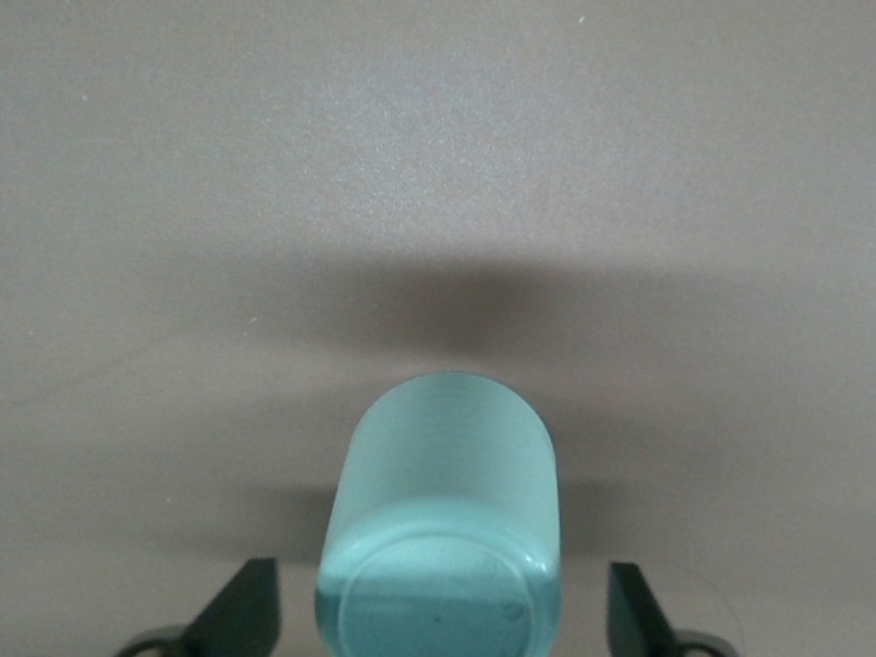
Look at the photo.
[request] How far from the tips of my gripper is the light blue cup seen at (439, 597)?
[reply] 3.3 cm
